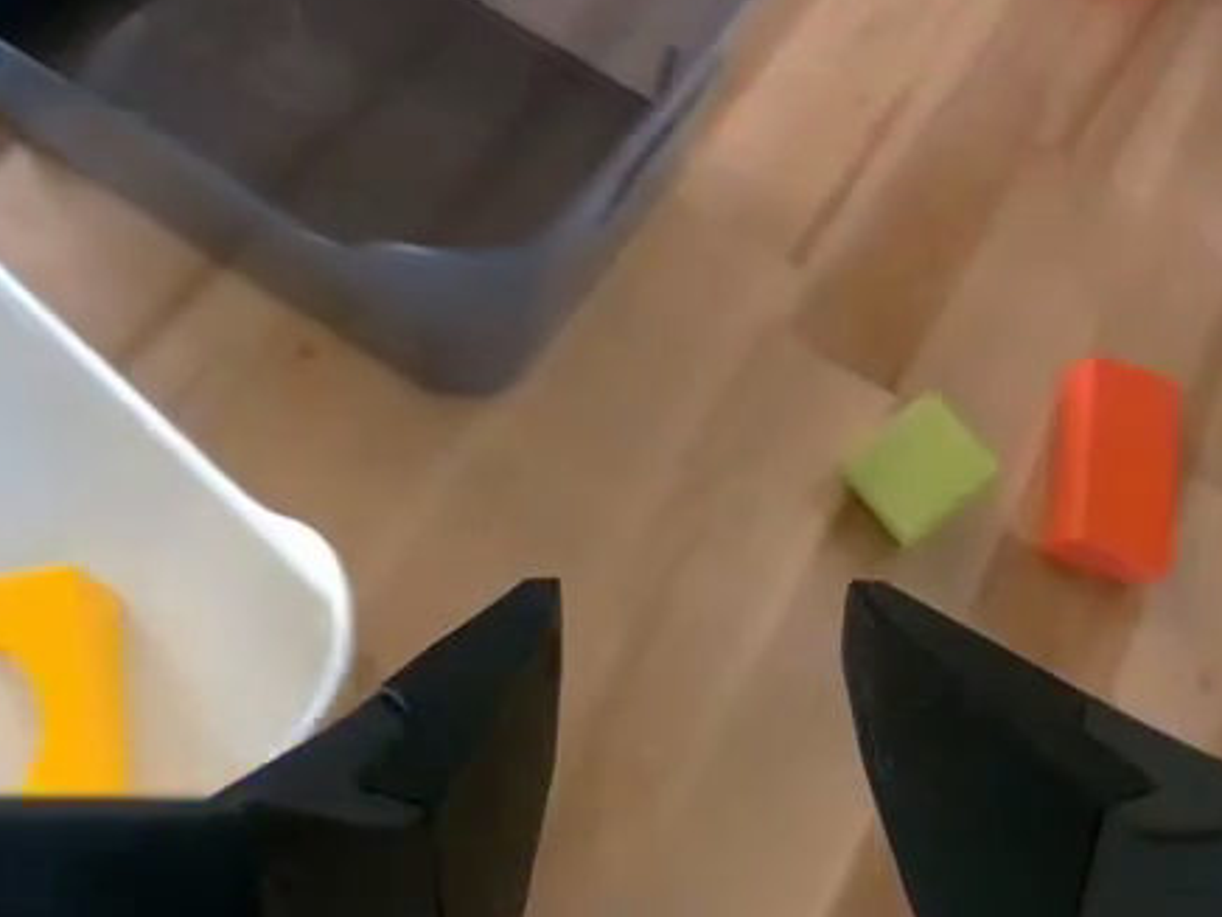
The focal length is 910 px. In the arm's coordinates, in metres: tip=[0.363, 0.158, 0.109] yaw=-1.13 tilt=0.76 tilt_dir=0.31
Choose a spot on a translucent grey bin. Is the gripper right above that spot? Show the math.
Translucent grey bin: pixel (393, 150)
Spot straight below the gripper: (615, 744)
Gap right in the image ≈ -0.070 m
Gap up in the image ≈ 0.172 m
Image right, in the arm's axes = (cos(yaw), sin(yaw)) = (cos(-1.13), sin(-1.13)) = (0.427, -0.904)
Image up, in the arm's axes = (-sin(yaw), cos(yaw)) = (0.904, 0.427)
Move = gap right · image right + gap up · image up = -0.070 · (0.427, -0.904) + 0.172 · (0.904, 0.427) = (0.126, 0.137) m
New position = tip + move = (0.363, 0.158) + (0.126, 0.137) = (0.489, 0.295) m
Length of the move = √(0.126² + 0.137²) = 0.186 m
Lined up (within 0.02 m)? 0.186 ≥ 0.02, so no
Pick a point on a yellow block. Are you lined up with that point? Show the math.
Yellow block: pixel (32, 615)
Spot straight below the gripper: (615, 744)
Gap right in the image ≈ -0.128 m
Gap up in the image ≈ 0.020 m
Image right, in the arm's axes = (cos(yaw), sin(yaw)) = (cos(-1.13), sin(-1.13)) = (0.427, -0.904)
Image up, in the arm's axes = (-sin(yaw), cos(yaw)) = (0.904, 0.427)
Move = gap right · image right + gap up · image up = -0.128 · (0.427, -0.904) + 0.020 · (0.904, 0.427) = (-0.037, 0.124) m
New position = tip + move = (0.363, 0.158) + (-0.037, 0.124) = (0.326, 0.282) m
Length of the move = √((-0.037)² + 0.124²) = 0.129 m
Lined up (within 0.02 m)? 0.129 ≥ 0.02, so no
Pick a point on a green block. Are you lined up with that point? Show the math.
Green block: pixel (923, 469)
Spot straight below the gripper: (615, 744)
Gap right in the image ≈ 0.080 m
Gap up in the image ≈ 0.069 m
Image right, in the arm's axes = (cos(yaw), sin(yaw)) = (cos(-1.13), sin(-1.13)) = (0.427, -0.904)
Image up, in the arm's axes = (-sin(yaw), cos(yaw)) = (0.904, 0.427)
Move = gap right · image right + gap up · image up = 0.080 · (0.427, -0.904) + 0.069 · (0.904, 0.427) = (0.097, -0.043) m
New position = tip + move = (0.363, 0.158) + (0.097, -0.043) = (0.460, 0.115) m
Length of the move = √(0.097² + (-0.043)²) = 0.106 m
Lined up (within 0.02 m)? 0.106 ≥ 0.02, so no
